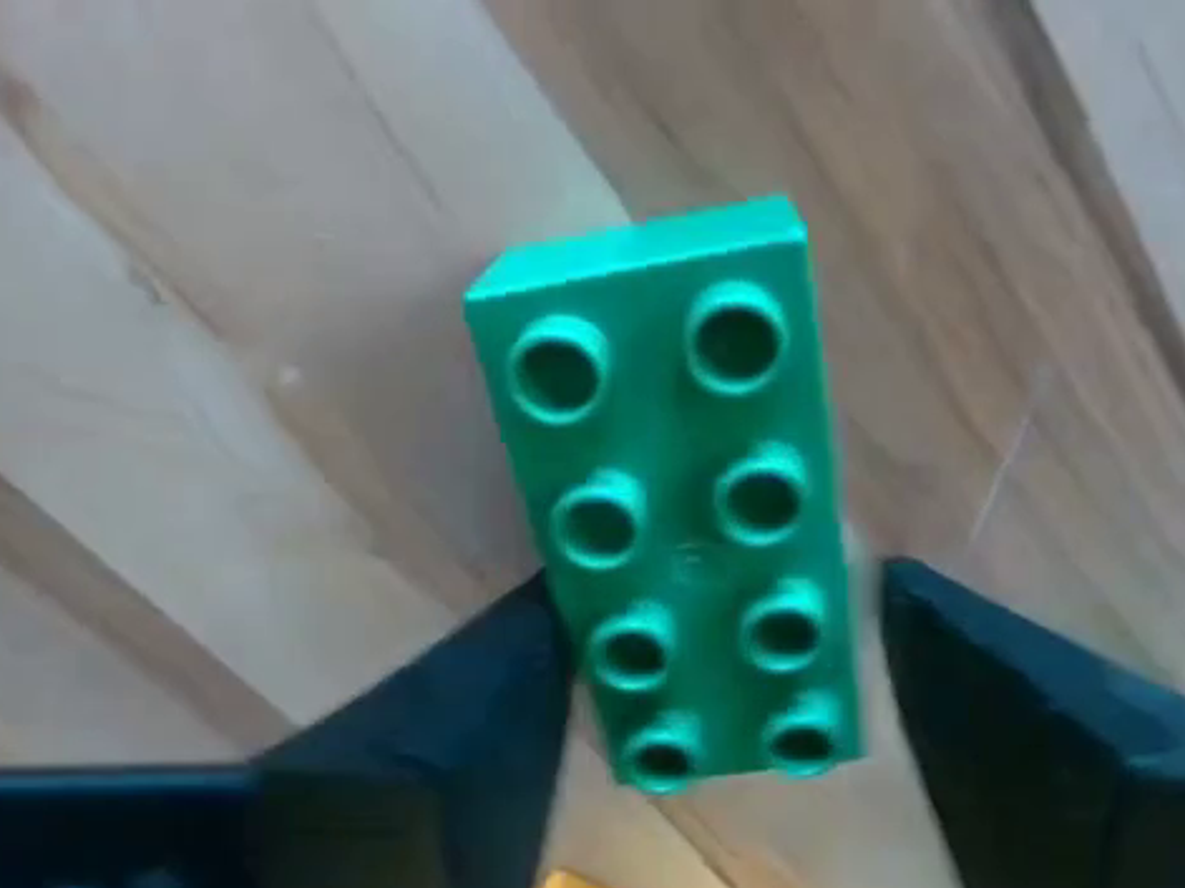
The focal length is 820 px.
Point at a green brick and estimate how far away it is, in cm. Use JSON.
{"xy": [642, 328], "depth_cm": 7.3}
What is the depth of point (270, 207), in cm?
8.6
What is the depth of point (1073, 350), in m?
0.090
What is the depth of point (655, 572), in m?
0.084
